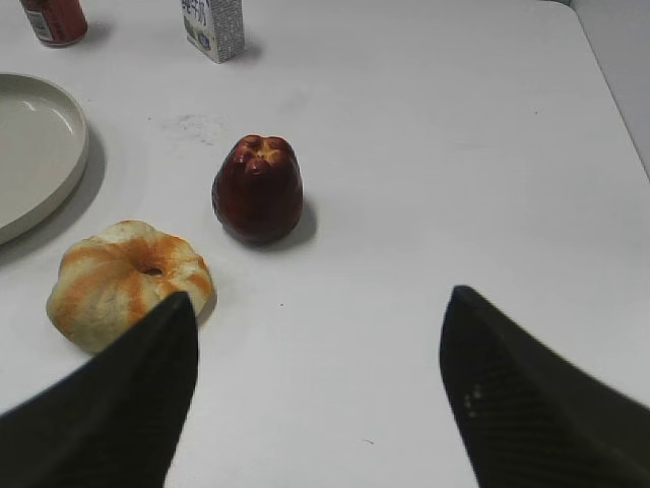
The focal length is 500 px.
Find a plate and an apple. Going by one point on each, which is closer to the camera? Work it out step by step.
Plate: pixel (44, 129), depth ≈ 44.7 cm
Apple: pixel (258, 182), depth ≈ 34.5 cm
Compare the depths: 34.5 < 44.7
Closer to the camera: apple
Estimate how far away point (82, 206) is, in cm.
41.0
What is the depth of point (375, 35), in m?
0.563
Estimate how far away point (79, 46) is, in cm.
53.8
